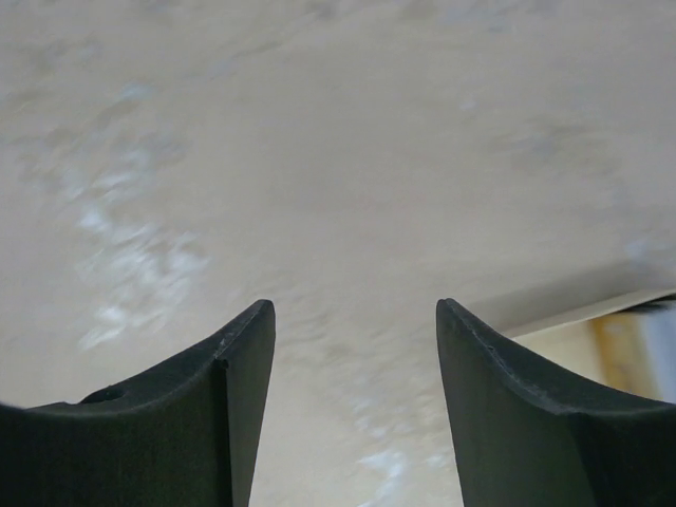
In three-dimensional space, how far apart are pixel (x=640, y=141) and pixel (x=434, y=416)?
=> 10.6 in
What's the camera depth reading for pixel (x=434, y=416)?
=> 13.3 in
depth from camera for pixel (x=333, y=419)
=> 13.3 in
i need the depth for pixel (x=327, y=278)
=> 13.6 in
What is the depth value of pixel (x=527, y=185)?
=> 13.8 in
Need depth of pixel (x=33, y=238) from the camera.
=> 13.8 in
